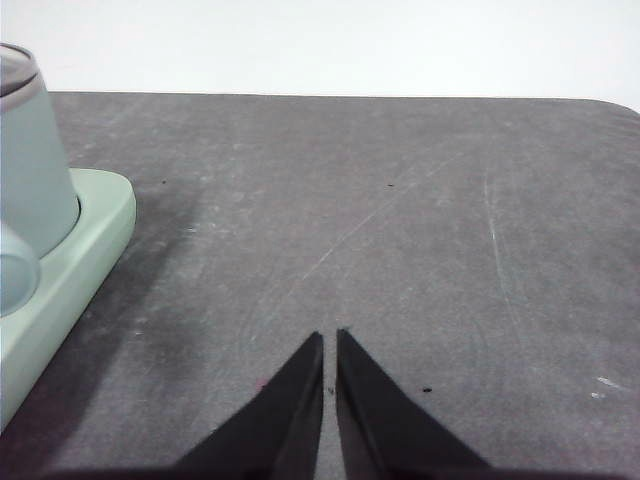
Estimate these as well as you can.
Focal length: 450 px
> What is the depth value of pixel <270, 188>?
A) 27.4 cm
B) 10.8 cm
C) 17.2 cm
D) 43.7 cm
D) 43.7 cm
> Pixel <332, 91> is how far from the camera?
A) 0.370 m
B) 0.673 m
B) 0.673 m
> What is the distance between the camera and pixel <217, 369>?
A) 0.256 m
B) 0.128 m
A) 0.256 m
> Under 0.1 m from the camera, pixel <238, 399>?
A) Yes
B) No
B) No
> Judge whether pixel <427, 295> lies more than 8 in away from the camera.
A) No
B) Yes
B) Yes
